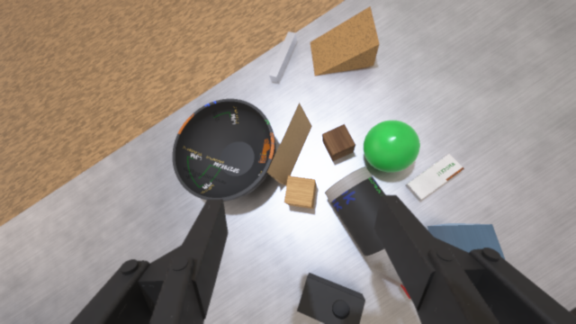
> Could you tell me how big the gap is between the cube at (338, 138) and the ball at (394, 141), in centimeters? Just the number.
0.9
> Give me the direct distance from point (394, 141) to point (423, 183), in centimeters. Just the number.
8.0
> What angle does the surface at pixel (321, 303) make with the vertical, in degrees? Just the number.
90
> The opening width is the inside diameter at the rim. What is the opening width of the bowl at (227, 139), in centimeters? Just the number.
13.6
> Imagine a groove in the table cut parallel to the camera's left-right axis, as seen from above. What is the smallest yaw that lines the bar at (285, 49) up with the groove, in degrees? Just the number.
68
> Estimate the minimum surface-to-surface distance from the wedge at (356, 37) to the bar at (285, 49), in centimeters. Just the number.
2.3
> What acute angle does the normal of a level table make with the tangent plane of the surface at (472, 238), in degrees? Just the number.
0
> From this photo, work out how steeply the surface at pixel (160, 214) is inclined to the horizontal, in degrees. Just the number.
0
